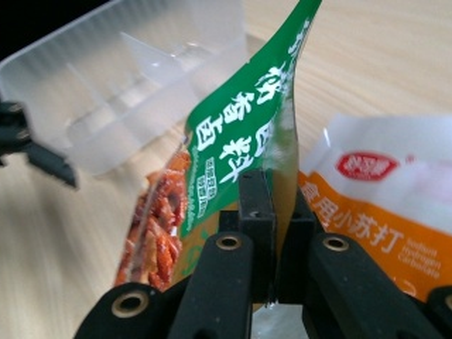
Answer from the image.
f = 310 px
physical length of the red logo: 38 millimeters.
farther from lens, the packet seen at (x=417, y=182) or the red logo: The red logo.
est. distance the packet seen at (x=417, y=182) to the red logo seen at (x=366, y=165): 37 millimeters.
